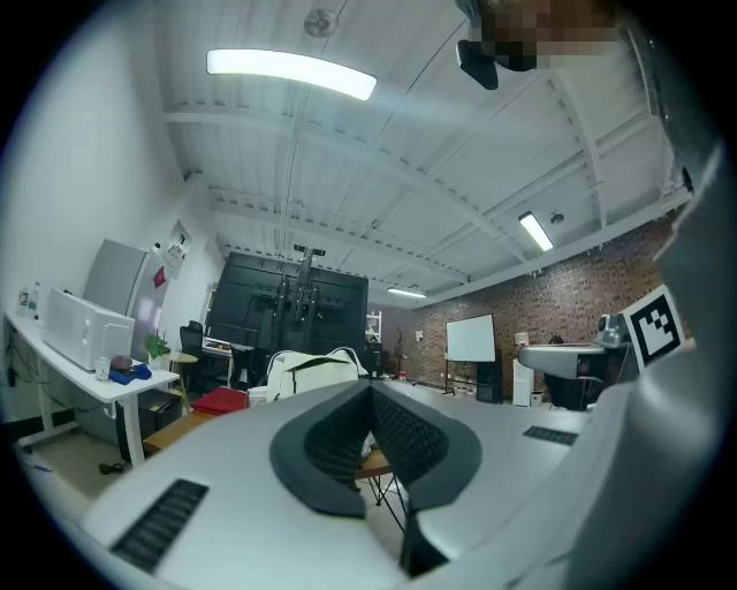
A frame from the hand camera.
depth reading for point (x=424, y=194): 210 cm
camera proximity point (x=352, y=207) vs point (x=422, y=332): Point (x=352, y=207)
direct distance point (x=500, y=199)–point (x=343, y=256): 309 cm
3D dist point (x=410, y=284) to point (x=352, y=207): 318 cm
